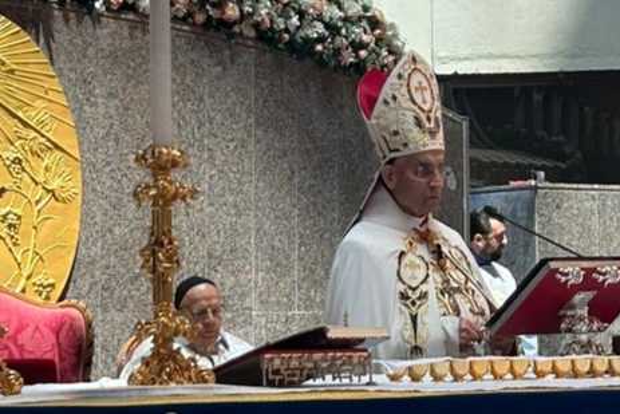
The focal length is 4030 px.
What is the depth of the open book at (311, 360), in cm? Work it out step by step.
Opposite edges: (212, 370), (371, 359)
True span ≈ 33.9 cm
Span in pixels = √((371 − 212)² + (370 − 359)²) = 159 px
Distance = focal length × true span / span in pixels = 4030 × 33.9 / 159 = 859.2 cm
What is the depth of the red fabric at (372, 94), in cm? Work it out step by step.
Opposite edges: (384, 70), (364, 118)
True span ≈ 17.4 cm
Span in pixels = √((384 − 364)² + (118 − 70)²) = 52 px
Distance = focal length × true span / span in pixels = 4030 × 17.4 / 52 = 1348.5 cm
